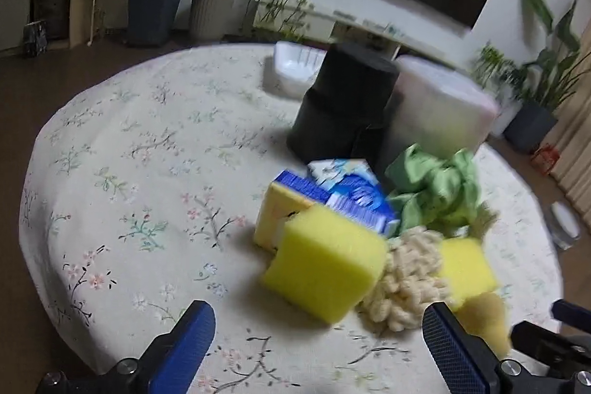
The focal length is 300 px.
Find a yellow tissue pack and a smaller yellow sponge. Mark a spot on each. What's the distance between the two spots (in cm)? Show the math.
Yellow tissue pack: at (467, 273), depth ≈ 21.2 cm
Smaller yellow sponge: at (328, 262), depth ≈ 14.2 cm
Difference across the image ≈ 11.5 cm
Depth difference = 21.2 − 14.2 = 7.0 cm
Total distance = √(difference across the image² + depth difference²) = √(11.5² + 7.0²) = 13.5 cm
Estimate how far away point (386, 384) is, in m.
0.16
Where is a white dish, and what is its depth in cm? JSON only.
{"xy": [296, 64], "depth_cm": 48.1}
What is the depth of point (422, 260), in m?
0.18
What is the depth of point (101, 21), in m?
1.36
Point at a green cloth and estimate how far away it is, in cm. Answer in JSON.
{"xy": [435, 192], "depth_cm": 22.8}
